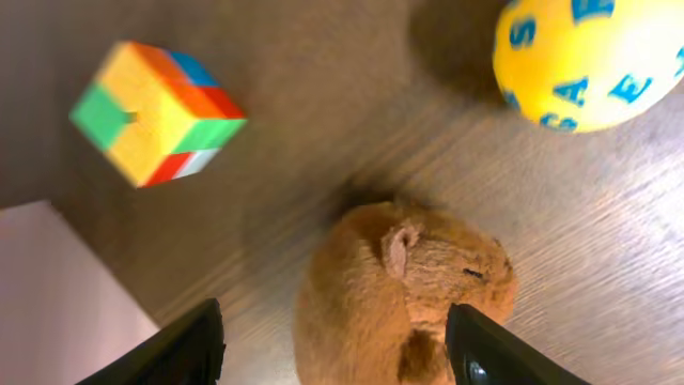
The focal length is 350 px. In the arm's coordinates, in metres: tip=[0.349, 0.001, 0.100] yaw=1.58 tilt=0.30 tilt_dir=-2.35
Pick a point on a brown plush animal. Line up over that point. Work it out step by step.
Brown plush animal: at (402, 262)
Where the gripper would land: (364, 252)
Gap right in the picture ≈ 0.015 m
Gap up in the picture ≈ -0.003 m
Picture right, in the arm's axes = (cos(yaw), sin(yaw)) = (cos(1.58), sin(1.58)) = (-0.009, 1.000)
Picture up, in the arm's axes = (-sin(yaw), cos(yaw)) = (-1.000, -0.009)
Move = gap right * picture right + gap up * picture up = 0.015 * (-0.009, 1.000) + (-0.003) * (-1.000, -0.009) = (0.003, 0.015) m
Target = tip + move = (0.349, 0.001) + (0.003, 0.015) = (0.352, 0.016) m
Distance to move = sqrt(0.003^2 + 0.015^2) = 0.015 m
Lined up to begin with (within 0.02 m)? 0.015 < 0.02, so yes
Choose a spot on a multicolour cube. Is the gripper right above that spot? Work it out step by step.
Multicolour cube: at (155, 113)
Where the gripper would land: (364, 252)
Gap right in the picture ≈ -0.103 m
Gap up in the picture ≈ 0.054 m
Picture right, in the arm's axes = (cos(yaw), sin(yaw)) = (cos(1.58), sin(1.58)) = (-0.009, 1.000)
Picture up, in the arm's axes = (-sin(yaw), cos(yaw)) = (-1.000, -0.009)
Move = gap right * picture right + gap up * picture up = -0.103 * (-0.009, 1.000) + 0.054 * (-1.000, -0.009) = (-0.053, -0.103) m
Target = tip + move = (0.349, 0.001) + (-0.053, -0.103) = (0.296, -0.102) m
Distance to move = sqrt((-0.053)^2 + (-0.103)^2) = 0.116 m
Lined up (within 0.02 m)? 0.116 >= 0.02, so no
